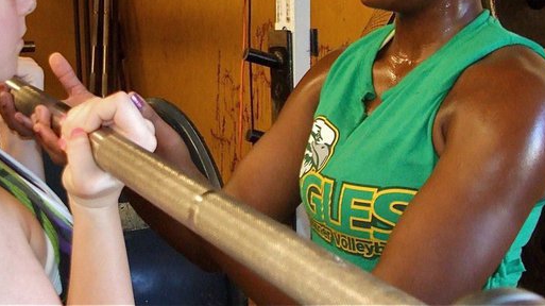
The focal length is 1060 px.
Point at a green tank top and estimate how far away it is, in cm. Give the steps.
Location: (391, 145)
Edge pixels: (327, 249), (487, 11)
Size in the image = sqrt((487 - 327)^2 + (249 - 11)^2) = 287 px
Actual size ≈ 32.2 cm
Distance = focal length * actual size / size in the image = 1060 * 32.2 / 287 = 118.9 cm
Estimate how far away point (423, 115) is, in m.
1.16
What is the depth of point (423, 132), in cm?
115.1
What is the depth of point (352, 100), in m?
1.29
